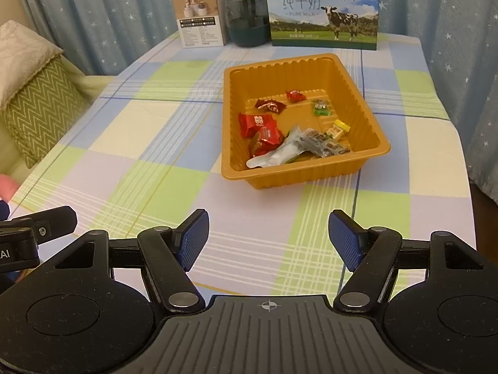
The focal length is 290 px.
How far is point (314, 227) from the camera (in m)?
0.35
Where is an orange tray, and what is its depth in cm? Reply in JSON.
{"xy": [320, 76], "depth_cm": 54.9}
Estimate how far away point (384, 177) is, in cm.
39.6
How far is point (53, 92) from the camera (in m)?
1.02
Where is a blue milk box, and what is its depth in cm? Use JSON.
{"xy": [320, 6], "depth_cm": 64.1}
